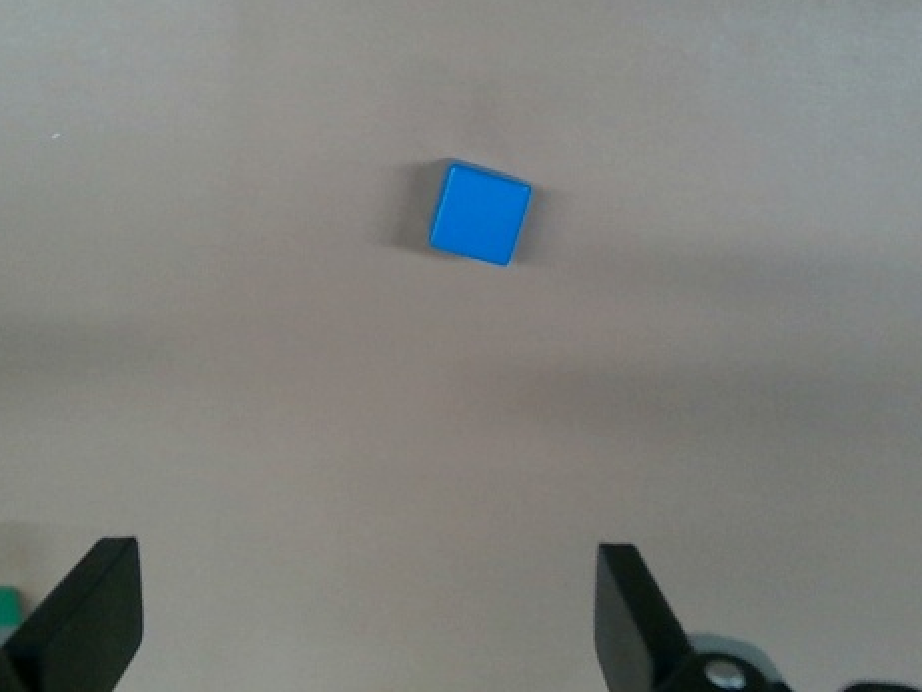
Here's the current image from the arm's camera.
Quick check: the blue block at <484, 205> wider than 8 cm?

Nope.

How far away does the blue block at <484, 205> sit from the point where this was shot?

Its depth is about 45.2 cm.

